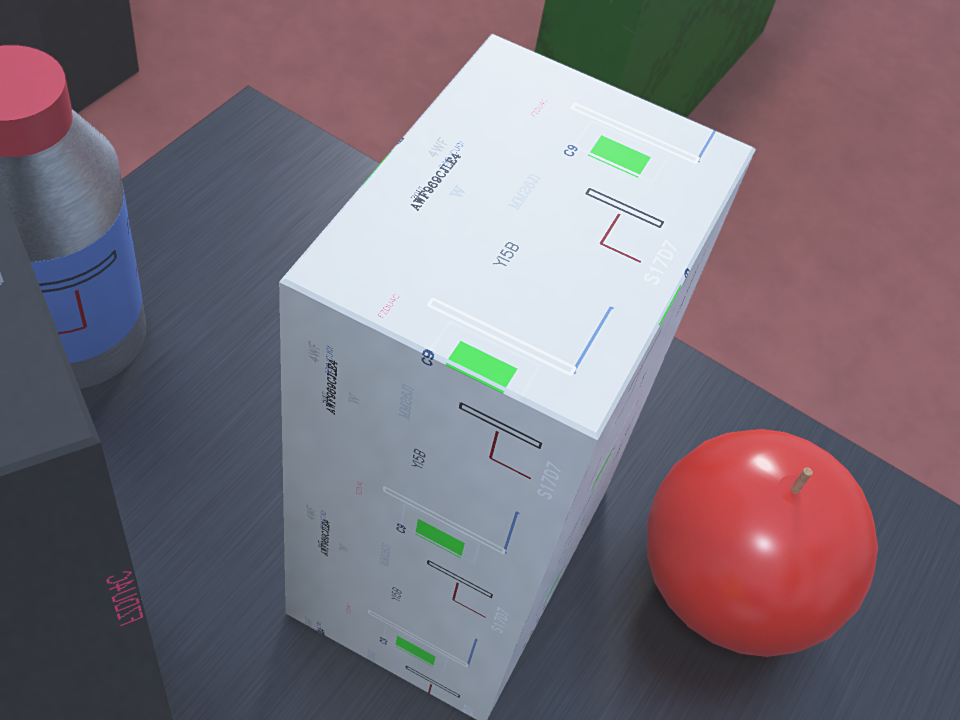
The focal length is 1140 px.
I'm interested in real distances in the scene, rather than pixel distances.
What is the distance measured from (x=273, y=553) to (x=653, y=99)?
1.263 meters

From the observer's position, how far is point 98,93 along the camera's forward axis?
5.265 ft

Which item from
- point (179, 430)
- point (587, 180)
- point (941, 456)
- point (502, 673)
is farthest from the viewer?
point (941, 456)

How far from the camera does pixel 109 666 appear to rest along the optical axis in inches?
7.92

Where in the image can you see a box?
[483,359]

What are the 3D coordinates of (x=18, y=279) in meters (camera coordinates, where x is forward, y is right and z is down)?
(0.161, -0.065, -0.011)

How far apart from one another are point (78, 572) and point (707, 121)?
5.530 ft

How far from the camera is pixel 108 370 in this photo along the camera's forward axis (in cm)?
37.9

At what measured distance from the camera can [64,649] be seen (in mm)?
188

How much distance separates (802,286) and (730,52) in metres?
0.423

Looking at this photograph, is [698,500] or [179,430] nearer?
[698,500]

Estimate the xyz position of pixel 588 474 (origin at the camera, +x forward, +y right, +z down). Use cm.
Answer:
(23.1, 2.2, 2.3)

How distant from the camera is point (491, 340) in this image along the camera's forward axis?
215 mm

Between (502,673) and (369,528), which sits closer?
(369,528)

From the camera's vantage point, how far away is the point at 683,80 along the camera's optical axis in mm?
1601

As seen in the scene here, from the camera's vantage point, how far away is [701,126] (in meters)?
0.259

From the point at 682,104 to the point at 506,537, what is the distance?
1.516 m

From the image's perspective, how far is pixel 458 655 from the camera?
30.4 cm
